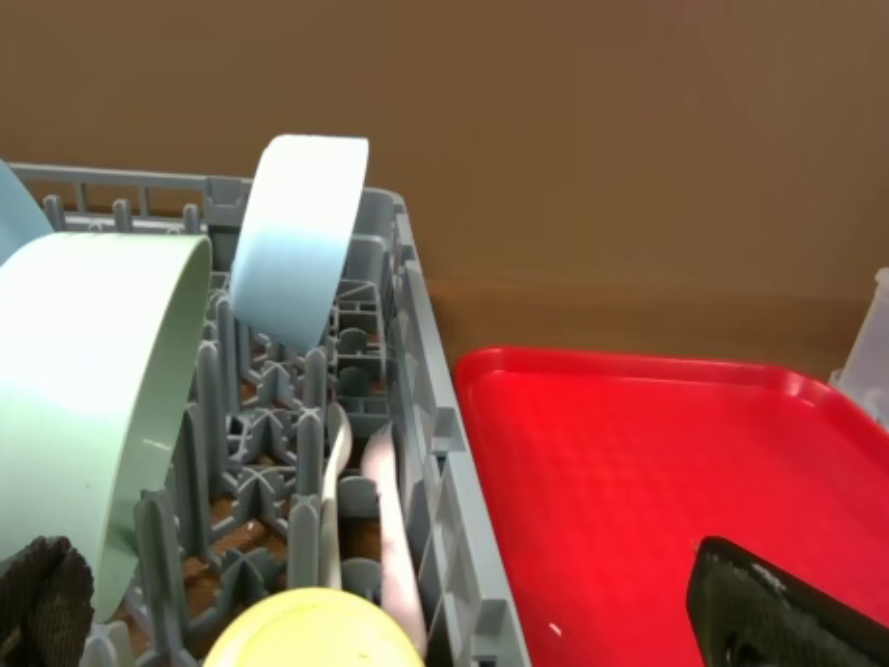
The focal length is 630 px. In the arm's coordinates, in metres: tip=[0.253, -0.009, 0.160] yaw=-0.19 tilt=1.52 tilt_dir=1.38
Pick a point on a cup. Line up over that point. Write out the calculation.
Cup: at (315, 646)
Spot straight below the gripper: below the picture
Error right in the picture ~ -0.011 m
Error up in the picture ~ 0.030 m
Picture right, in the arm's axes = (cos(yaw), sin(yaw)) = (cos(-0.19), sin(-0.19)) = (0.982, -0.189)
Picture up, in the arm's axes = (-sin(yaw), cos(yaw)) = (0.189, 0.982)
Move = error right * picture right + error up * picture up = -0.011 * (0.982, -0.189) + 0.030 * (0.189, 0.982) = (-0.005, 0.032) m
Target = tip + move = (0.253, -0.009) + (-0.005, 0.032) = (0.248, 0.023) m
Length of the move = sqrt((-0.005)**2 + 0.032**2) = 0.032 m
Lined up before moving (within 0.02 m)? 0.032 >= 0.02, so no
